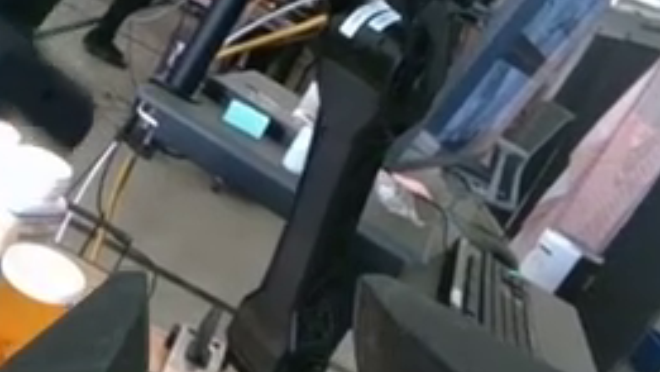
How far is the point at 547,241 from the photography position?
2.138 m

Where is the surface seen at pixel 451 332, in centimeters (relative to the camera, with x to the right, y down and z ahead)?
(1.2, 1.5, 8.9)

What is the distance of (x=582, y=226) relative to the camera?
4106mm

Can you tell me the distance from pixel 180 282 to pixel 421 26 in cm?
241.1

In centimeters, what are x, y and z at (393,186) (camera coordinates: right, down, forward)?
(9.1, 0.0, 130.6)

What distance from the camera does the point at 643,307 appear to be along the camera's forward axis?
3.768 metres

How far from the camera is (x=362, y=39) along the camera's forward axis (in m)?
0.547

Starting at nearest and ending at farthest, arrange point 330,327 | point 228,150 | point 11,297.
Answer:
point 11,297 < point 330,327 < point 228,150

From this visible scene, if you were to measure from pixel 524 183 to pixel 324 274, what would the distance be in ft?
13.622

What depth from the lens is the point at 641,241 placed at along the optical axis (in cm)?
387.2

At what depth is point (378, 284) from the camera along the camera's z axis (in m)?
0.103

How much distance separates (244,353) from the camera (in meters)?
0.669

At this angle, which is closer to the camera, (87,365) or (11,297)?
(87,365)

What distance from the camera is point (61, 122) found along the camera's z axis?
1.012 feet

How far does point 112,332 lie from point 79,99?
0.805 ft

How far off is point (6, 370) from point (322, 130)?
518mm

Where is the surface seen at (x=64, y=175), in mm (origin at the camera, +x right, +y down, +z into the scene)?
(-170, -6, 506)

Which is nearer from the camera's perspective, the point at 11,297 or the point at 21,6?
the point at 21,6

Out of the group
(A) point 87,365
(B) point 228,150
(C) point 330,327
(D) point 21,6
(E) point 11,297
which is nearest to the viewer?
(A) point 87,365

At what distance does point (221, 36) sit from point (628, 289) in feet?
10.187

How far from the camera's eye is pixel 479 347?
3.37 inches

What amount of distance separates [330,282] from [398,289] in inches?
21.46

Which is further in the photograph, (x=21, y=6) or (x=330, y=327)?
(x=330, y=327)
